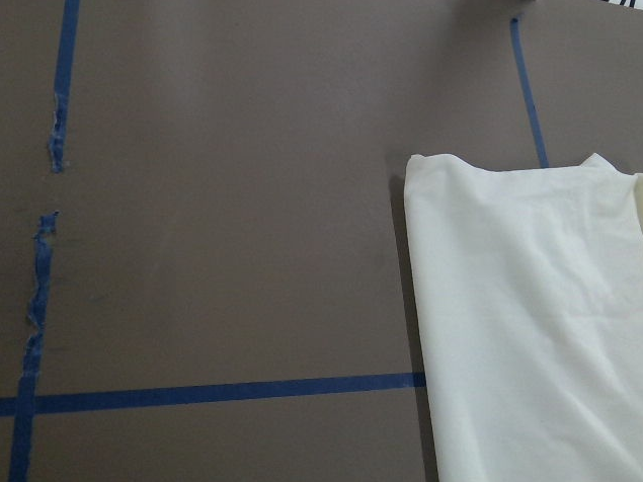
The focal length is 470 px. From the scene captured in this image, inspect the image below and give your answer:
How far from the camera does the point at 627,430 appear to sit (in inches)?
14.25

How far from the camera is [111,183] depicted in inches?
12.23

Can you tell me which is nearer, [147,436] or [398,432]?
[147,436]

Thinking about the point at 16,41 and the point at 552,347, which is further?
the point at 552,347

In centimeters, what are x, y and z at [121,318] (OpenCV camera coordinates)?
(-12.2, 4.7, 28.7)

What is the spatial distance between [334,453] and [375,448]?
2.8 centimetres

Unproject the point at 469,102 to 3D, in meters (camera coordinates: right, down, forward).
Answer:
(0.133, -0.125, 0.426)

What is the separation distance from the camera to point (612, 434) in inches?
14.05

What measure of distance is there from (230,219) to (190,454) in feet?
0.490

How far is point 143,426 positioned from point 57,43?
0.875 ft

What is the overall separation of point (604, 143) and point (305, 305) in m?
0.350

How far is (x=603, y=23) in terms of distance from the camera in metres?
0.520

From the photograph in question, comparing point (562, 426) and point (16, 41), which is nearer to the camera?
point (16, 41)

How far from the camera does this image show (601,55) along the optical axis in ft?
1.648

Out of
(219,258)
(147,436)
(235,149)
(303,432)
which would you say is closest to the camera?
(147,436)

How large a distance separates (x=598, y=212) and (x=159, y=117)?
0.372 m

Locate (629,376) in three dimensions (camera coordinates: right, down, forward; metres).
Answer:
(0.250, 0.110, 0.380)

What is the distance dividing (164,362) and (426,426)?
17.8 centimetres

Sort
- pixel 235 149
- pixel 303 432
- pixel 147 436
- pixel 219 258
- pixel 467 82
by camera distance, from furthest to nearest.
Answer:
pixel 467 82 → pixel 235 149 → pixel 219 258 → pixel 303 432 → pixel 147 436

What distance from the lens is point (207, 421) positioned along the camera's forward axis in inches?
11.10

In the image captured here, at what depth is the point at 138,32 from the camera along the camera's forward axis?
35.1 centimetres

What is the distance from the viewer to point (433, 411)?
319 millimetres

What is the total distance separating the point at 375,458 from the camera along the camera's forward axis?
0.992 ft
